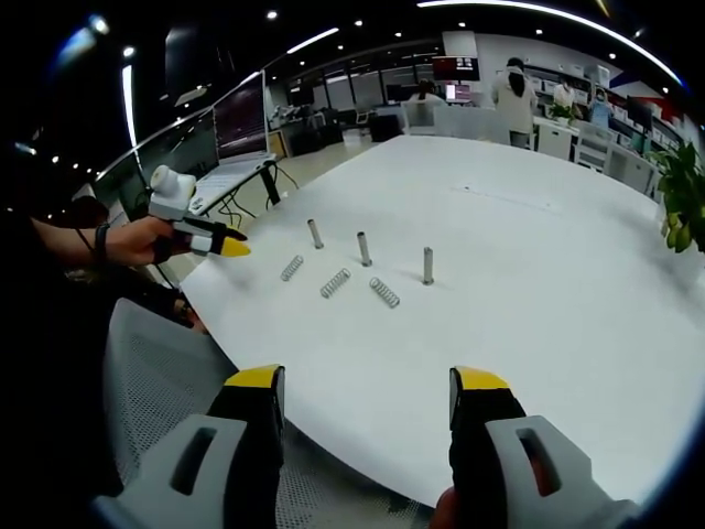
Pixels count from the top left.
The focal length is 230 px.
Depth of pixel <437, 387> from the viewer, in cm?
21.1 cm.
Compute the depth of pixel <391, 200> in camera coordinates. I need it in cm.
52.3 cm.
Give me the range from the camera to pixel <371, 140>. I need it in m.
4.325 m.
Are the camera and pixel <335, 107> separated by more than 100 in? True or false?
True.
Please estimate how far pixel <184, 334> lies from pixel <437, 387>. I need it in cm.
35.8 cm.
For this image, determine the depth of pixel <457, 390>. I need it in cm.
7.9 cm.
